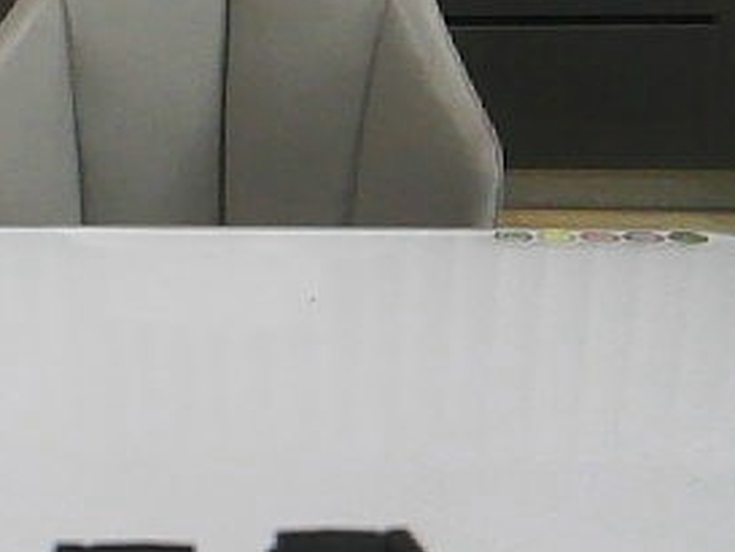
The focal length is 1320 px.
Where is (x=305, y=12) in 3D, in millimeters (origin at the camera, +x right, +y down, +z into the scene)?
(-53, -228, 1144)

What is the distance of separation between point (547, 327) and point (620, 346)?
4.1 centimetres

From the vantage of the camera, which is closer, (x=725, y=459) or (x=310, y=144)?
(x=725, y=459)

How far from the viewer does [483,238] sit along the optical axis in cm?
87.9

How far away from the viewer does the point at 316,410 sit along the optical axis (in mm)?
632

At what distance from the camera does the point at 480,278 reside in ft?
2.66

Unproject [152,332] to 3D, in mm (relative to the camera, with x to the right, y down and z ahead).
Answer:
(-117, 31, 714)

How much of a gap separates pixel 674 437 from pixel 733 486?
0.04m

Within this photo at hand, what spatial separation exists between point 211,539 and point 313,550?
40.1 cm

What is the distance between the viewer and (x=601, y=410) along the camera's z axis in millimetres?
645

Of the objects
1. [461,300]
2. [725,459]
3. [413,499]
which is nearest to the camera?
[413,499]

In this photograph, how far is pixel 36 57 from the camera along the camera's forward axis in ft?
3.65

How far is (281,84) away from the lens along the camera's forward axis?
114.9cm

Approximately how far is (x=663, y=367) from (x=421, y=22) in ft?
1.63

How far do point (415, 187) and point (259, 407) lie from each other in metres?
0.47

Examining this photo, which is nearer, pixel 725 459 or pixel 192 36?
pixel 725 459

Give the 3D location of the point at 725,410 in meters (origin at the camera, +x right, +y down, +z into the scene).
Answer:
(0.166, 0.063, 0.650)

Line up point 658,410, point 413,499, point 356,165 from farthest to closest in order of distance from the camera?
point 356,165, point 658,410, point 413,499

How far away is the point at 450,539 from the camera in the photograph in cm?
52.8

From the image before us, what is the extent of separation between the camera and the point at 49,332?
0.71 metres

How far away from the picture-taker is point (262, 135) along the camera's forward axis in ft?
3.79

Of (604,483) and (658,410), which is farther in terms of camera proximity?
(658,410)

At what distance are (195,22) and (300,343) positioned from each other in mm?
537
